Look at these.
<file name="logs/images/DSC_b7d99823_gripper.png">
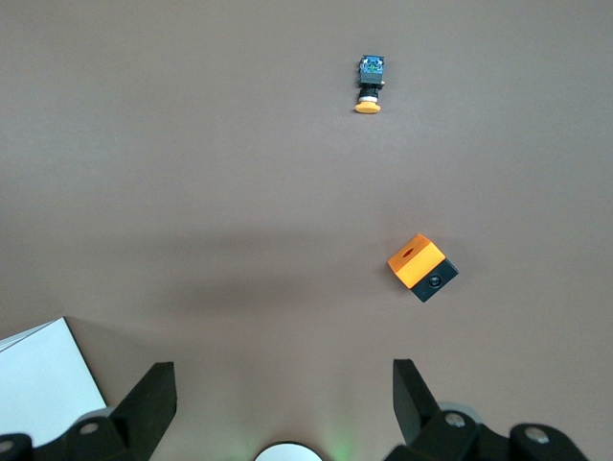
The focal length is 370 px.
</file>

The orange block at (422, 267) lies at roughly 0.550 m from the camera.
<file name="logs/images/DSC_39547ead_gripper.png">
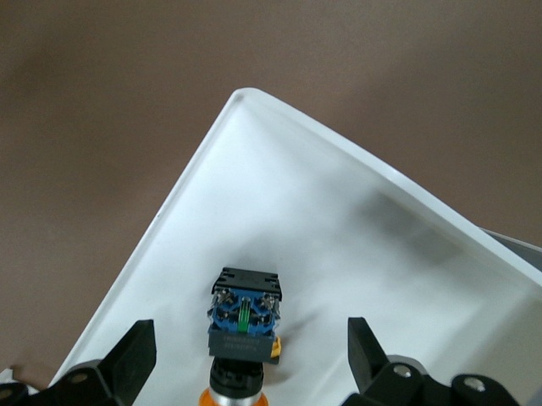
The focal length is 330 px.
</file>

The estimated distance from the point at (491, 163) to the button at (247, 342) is 0.385 m.
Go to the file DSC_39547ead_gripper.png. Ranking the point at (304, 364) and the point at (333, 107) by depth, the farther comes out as the point at (333, 107).
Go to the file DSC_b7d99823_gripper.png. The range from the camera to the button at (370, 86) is 0.559 m.
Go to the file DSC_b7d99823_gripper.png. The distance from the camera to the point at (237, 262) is 0.637 m.
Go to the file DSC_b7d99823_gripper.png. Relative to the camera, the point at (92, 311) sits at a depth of 0.664 m.
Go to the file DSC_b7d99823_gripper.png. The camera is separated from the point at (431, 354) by 0.653 m.
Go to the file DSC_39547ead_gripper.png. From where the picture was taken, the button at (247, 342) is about 0.162 m away.
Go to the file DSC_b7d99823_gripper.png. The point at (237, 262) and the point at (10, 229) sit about 0.406 m from each other.
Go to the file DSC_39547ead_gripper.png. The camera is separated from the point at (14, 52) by 0.359 m.
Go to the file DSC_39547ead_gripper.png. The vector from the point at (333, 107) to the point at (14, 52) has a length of 0.360 m.
